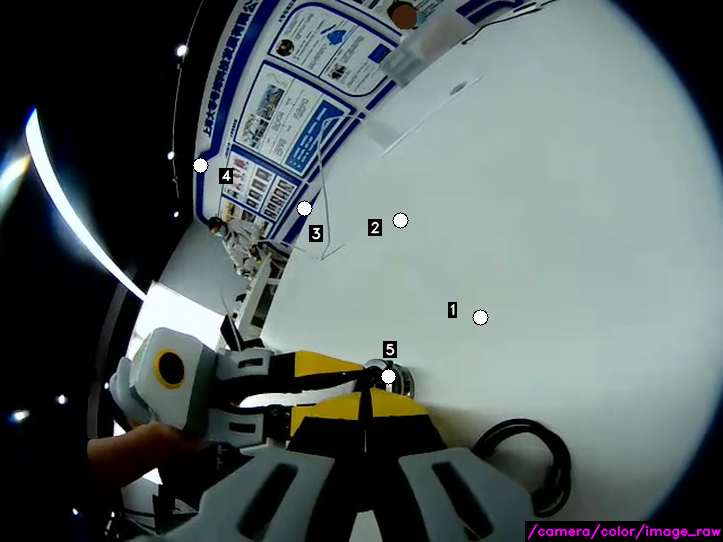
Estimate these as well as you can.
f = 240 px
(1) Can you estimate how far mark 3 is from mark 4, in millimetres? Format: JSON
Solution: {"answer_mm": 1764}
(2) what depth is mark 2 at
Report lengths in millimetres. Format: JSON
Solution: {"answer_mm": 249}
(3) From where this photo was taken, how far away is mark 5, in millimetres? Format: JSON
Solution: {"answer_mm": 132}
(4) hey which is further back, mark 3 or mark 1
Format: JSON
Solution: {"answer": "mark 3"}
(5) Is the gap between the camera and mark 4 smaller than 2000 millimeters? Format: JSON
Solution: {"answer": false}
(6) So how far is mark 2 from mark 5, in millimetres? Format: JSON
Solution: {"answer_mm": 169}
